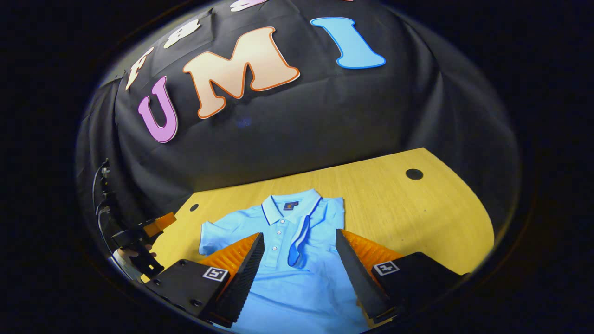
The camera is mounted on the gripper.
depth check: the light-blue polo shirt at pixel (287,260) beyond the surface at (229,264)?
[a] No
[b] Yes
b
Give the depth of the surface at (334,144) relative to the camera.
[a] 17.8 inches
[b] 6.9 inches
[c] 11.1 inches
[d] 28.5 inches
a
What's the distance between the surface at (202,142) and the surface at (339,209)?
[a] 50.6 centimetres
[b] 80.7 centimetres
a
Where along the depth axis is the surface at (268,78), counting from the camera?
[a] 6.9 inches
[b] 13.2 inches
b
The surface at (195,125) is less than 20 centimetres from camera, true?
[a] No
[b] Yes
a
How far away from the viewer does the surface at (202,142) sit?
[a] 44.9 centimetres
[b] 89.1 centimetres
a
